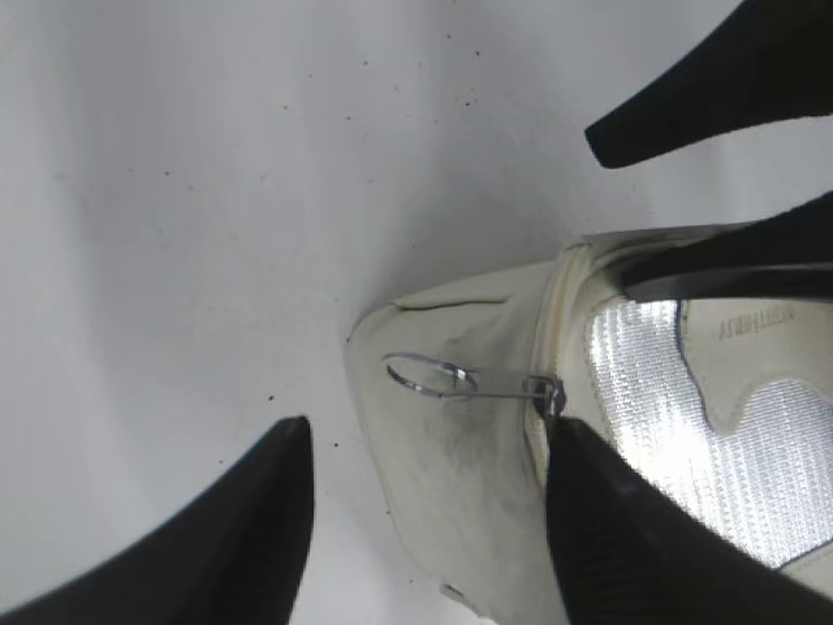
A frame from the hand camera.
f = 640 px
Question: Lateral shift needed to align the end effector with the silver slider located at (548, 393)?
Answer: From here, 3.2 cm to the right.

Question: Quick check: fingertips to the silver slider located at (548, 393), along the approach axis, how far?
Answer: It's 5.2 cm.

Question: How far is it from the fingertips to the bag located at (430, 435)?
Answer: The gap is 10.3 cm.

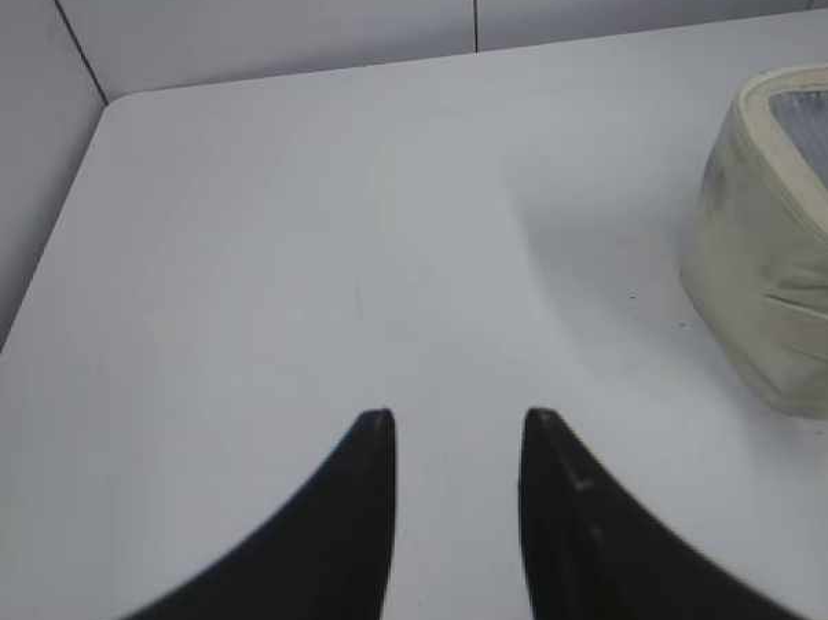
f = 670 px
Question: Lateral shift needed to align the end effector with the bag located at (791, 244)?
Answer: From here, 16.4 cm to the right.

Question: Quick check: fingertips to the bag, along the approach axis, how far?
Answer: It's 21.2 cm.

